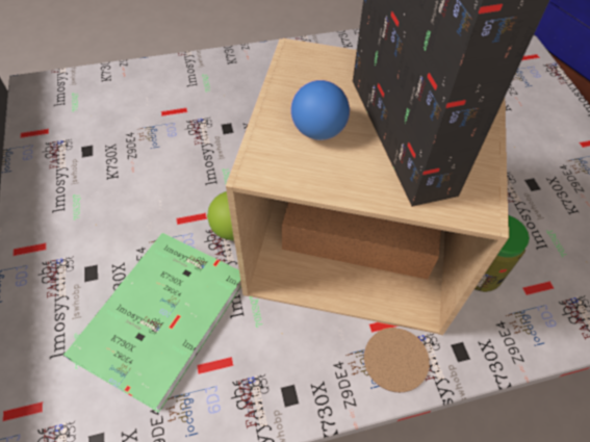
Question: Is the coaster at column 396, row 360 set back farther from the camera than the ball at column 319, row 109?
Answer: yes

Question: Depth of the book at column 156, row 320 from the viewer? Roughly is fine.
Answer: 30 inches

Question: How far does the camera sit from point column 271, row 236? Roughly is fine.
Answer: 33 inches

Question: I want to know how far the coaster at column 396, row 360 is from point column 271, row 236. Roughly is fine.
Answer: 11 inches

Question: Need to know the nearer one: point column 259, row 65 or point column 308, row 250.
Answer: point column 308, row 250

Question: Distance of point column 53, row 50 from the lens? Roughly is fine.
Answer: 93 inches

